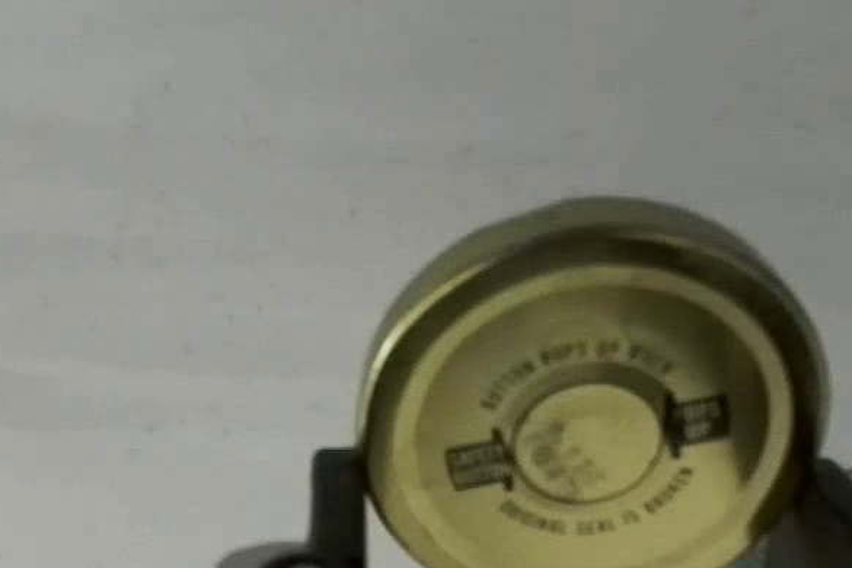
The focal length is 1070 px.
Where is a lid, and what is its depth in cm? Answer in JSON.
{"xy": [594, 430], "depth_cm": 15.9}
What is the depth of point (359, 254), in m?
0.233
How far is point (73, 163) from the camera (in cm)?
21.9
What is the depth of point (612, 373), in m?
0.155
